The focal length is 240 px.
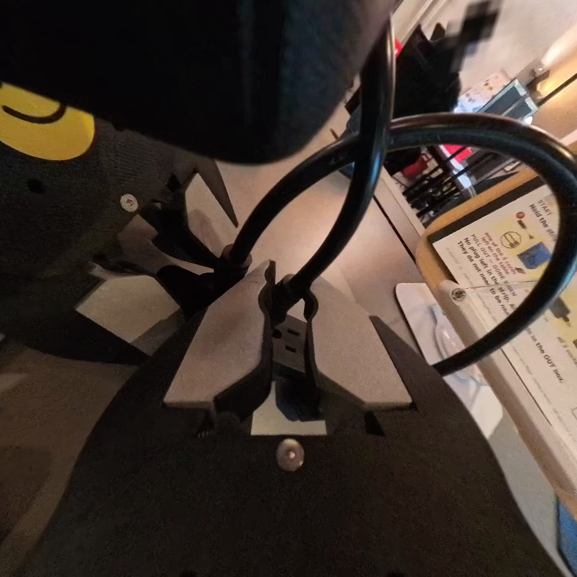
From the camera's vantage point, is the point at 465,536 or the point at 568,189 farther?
the point at 568,189

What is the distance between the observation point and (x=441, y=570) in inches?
1.45

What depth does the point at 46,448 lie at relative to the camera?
0.108m

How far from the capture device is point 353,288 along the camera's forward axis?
30.3 cm

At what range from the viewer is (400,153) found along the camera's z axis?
2.023 meters

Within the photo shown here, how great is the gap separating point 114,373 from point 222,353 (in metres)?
0.097

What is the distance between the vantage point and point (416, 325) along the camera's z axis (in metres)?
0.346

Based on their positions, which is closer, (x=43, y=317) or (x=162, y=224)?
(x=43, y=317)

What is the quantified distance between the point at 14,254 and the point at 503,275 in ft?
1.072

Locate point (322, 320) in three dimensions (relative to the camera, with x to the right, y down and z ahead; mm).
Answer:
(13, 12, 92)

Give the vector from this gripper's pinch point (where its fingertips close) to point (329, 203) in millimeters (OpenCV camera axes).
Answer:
(63, -115, 213)

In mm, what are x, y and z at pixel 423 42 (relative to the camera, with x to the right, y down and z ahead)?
(854, -1558, 1533)

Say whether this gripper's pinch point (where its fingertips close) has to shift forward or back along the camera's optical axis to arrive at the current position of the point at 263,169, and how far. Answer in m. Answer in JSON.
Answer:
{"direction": "forward", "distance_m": 0.151}

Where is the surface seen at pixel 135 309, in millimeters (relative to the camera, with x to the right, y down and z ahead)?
(-60, 8, 95)

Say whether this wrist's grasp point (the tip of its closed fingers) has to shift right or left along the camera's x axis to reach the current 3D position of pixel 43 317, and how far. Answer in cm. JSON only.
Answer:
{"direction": "left", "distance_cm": 7.2}

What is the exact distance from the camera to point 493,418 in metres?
0.357

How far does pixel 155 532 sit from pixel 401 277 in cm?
41.6

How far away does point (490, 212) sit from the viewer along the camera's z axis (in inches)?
9.44

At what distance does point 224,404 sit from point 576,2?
642.8 centimetres

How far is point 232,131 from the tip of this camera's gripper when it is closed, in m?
0.122

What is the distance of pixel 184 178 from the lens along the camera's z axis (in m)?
0.105

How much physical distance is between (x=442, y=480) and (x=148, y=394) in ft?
0.231

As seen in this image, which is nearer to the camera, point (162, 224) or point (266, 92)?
point (266, 92)

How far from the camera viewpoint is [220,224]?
129 millimetres

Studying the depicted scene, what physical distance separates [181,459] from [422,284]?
1.508 feet

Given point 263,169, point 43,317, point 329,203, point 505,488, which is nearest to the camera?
point 505,488

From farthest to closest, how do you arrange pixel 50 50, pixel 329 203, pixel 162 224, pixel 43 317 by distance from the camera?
1. pixel 329 203
2. pixel 162 224
3. pixel 43 317
4. pixel 50 50
